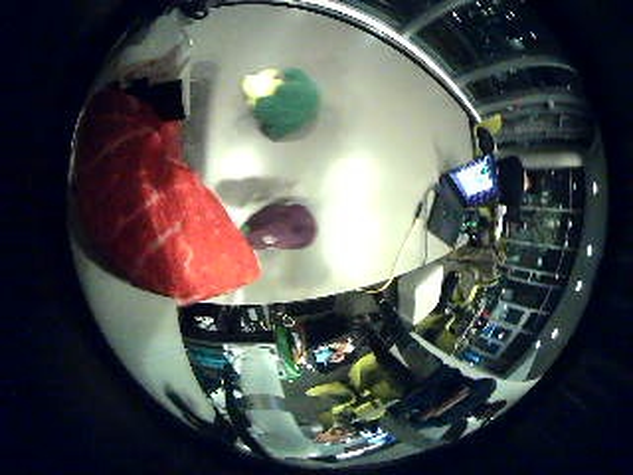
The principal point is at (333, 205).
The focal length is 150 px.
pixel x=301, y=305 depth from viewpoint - 95.7 cm.
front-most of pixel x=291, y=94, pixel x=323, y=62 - Pixel x=291, y=94.
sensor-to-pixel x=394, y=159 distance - 44.3 cm.
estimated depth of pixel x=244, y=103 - 26.1 cm.
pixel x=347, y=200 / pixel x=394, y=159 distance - 21.4 cm.
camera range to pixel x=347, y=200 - 37.6 cm.
